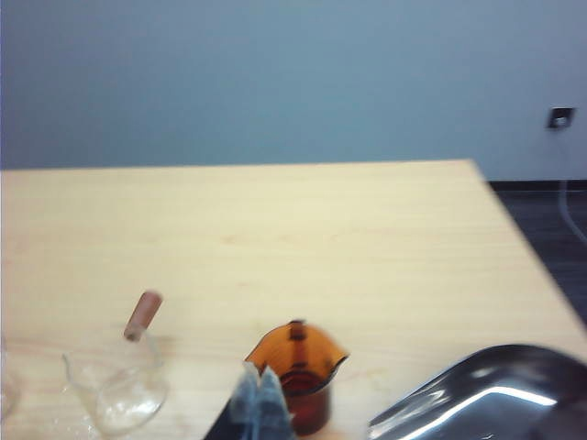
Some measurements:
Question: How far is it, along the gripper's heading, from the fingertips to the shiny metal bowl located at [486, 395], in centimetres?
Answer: Roughly 12.4 cm.

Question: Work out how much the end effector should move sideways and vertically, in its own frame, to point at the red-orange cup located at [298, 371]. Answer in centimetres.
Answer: 0.5 cm to the right and 19.6 cm down.

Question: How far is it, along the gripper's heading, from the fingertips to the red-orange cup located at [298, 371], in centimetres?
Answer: Roughly 15.8 cm.

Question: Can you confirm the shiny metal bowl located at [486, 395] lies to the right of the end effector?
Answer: Yes.

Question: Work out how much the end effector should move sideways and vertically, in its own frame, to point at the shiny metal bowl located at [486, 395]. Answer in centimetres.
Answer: 13.6 cm to the right and 17.4 cm down.

